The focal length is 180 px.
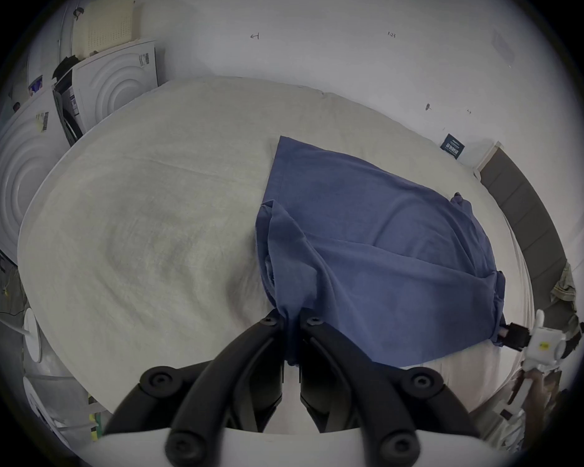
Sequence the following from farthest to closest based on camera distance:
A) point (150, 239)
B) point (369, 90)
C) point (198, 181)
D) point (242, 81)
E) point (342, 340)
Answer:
point (369, 90) > point (242, 81) > point (198, 181) > point (150, 239) > point (342, 340)

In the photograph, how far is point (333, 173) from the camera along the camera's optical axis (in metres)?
0.280

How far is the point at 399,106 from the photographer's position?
0.680 m

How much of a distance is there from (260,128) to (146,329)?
38.6 centimetres

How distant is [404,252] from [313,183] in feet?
0.563

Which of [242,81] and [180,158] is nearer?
[180,158]

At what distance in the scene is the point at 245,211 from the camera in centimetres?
21.4

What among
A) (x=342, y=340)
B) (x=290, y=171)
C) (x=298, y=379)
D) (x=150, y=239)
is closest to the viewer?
(x=342, y=340)

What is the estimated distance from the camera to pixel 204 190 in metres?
0.219

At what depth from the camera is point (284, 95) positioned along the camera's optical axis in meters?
0.506

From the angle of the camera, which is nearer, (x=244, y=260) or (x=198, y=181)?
(x=244, y=260)

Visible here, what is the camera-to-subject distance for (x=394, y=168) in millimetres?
356

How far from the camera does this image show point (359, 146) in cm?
37.1

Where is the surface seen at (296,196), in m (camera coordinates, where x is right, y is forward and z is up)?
(0.006, 0.239, 0.051)

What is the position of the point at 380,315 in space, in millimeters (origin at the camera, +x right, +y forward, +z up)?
(104, 178, -96)

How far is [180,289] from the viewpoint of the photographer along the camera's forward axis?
0.152m

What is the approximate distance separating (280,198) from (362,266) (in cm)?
13.4

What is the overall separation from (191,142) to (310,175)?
0.769 ft

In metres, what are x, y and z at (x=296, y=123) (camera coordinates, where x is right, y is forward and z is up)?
(0.012, 0.369, 0.261)

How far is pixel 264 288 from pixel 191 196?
155mm

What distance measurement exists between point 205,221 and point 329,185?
18.5 cm

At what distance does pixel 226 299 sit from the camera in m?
0.158

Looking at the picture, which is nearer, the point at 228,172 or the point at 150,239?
the point at 150,239
